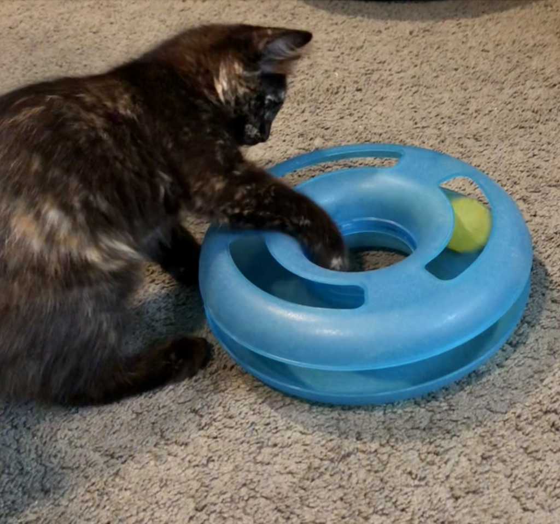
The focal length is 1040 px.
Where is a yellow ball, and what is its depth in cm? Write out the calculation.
Location: (469, 224)
Edge pixels: (468, 251), (470, 198)
Size in the image = sqrt((470 - 468)^2 + (251 - 198)^2) = 53 px
Real size ≈ 3.9 cm
Distance from the camera = focal length * real size / size in the image = 1040 * 3.9 / 53 = 76.5 cm
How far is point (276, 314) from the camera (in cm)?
67.9
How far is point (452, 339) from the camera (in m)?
0.669
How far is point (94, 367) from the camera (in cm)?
70.2
